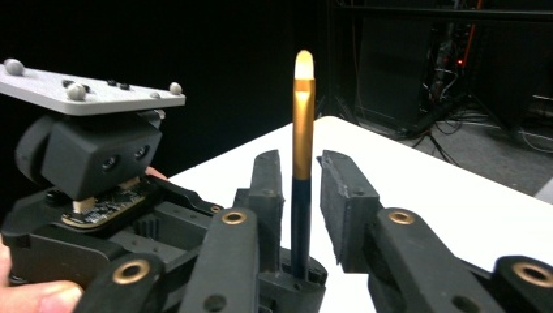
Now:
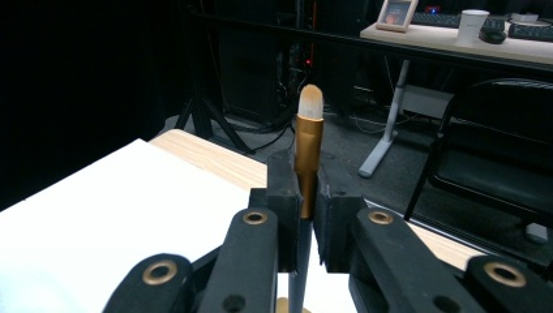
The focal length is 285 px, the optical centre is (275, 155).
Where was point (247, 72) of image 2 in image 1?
[387, 70]
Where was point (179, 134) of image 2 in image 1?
[336, 122]
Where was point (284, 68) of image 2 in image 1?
[430, 68]
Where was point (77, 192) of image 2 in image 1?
[240, 167]
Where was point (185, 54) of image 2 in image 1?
[326, 49]
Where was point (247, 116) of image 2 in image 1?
[379, 120]
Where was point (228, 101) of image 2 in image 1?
[360, 102]
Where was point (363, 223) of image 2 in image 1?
on the gripper
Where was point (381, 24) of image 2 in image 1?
out of view
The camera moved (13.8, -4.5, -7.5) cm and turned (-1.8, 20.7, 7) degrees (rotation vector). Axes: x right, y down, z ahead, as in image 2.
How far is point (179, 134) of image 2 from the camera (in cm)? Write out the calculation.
Same point in image 1: (336, 122)
Lens distortion: small
Without the rotation = (336, 122) rotated by (1.8, -20.7, -7) degrees = (227, 112)
Parallax in x = 227 - 179 = 48 px
Pixels from centre = 227 - 275 = -48 px
Depth = (focal length * move right - pixels from centre * move ahead) / parallax = (285 * 13.8 - (-48) * (-7.5)) / 48 = (3933 - 360) / 48 = 3573 / 48 = 74.4 cm
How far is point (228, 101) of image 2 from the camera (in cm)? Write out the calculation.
Same point in image 1: (360, 102)
Lens distortion: small
Without the rotation = (360, 102) rotated by (1.8, -20.7, -7) degrees = (248, 91)
Parallax in x = 248 - 228 = 20 px
Pixels from centre = 248 - 275 = -27 px
Depth = (focal length * move right - pixels from centre * move ahead) / parallax = (285 * 13.8 - (-27) * (-7.5)) / 20 = (3933 - 202.5) / 20 = 3730.5 / 20 = 186.5 cm
